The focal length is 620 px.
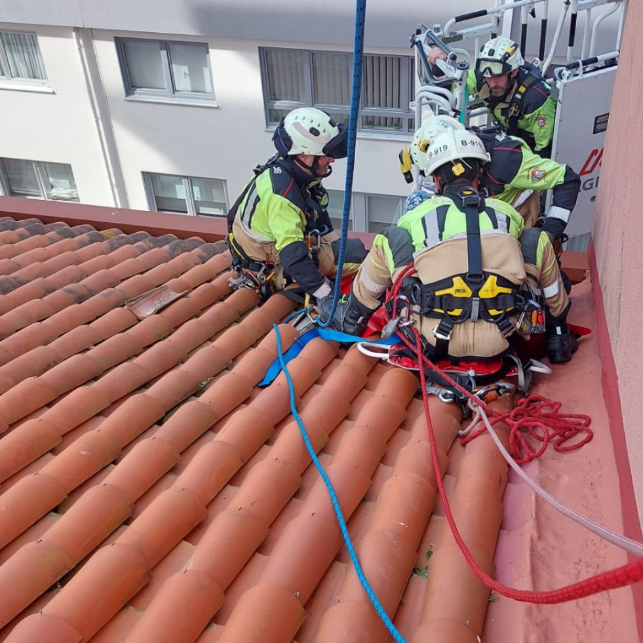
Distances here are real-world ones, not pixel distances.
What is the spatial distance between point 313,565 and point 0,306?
10.1 feet

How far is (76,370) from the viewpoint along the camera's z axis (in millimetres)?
3615

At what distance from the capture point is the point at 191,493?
2.71 m

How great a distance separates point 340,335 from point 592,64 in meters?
3.92

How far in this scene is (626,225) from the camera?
9.55 ft

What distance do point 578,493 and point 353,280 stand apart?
2137 mm

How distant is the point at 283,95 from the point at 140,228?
7.33 meters

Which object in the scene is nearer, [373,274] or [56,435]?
[56,435]

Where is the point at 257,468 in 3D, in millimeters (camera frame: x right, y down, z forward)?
(-296, 680, 2842)

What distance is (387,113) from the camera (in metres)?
11.8

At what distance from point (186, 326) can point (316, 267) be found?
1003mm

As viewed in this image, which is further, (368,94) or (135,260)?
(368,94)

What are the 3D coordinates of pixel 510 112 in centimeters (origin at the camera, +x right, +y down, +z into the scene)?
(186, -206, 607)

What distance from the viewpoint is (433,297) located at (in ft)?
11.1

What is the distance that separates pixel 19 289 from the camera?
14.7ft

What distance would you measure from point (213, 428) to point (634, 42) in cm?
308

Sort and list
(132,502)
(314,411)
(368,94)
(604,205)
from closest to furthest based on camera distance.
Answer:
(132,502) < (314,411) < (604,205) < (368,94)

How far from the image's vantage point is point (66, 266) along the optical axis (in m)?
4.95

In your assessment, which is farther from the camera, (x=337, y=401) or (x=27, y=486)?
(x=337, y=401)

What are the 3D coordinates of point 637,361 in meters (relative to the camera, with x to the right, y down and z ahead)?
(1.20, 0.15, 2.34)

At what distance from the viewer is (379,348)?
12.8ft

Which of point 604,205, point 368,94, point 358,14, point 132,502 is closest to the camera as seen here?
point 358,14

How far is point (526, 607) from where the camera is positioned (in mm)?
2182
